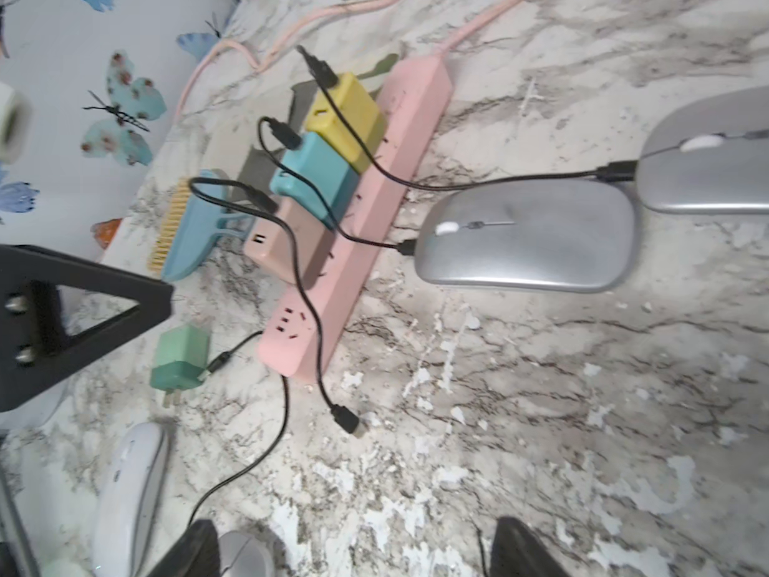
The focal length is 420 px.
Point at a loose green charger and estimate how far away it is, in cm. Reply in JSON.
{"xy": [181, 357], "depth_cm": 33.8}
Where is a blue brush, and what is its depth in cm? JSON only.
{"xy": [194, 226], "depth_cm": 44.1}
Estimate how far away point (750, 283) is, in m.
0.171
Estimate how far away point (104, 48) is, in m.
0.586
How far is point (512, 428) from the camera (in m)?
0.202
